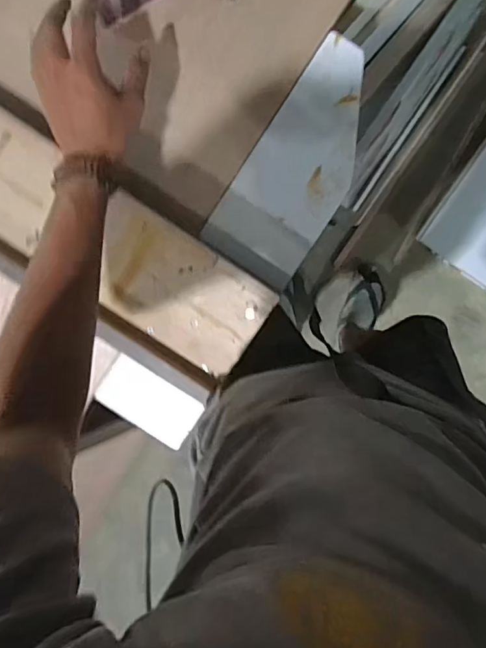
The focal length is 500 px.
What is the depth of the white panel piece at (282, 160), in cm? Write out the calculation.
Edges: (362, 51), (227, 259)
Physical size: about 28.5 cm
Size in the image = sqrt((362 - 227)^2 + (259 - 51)^2) = 248 px
Distance = focal length * physical size / size in the image = 500 * 28.5 / 248 = 57.5 cm
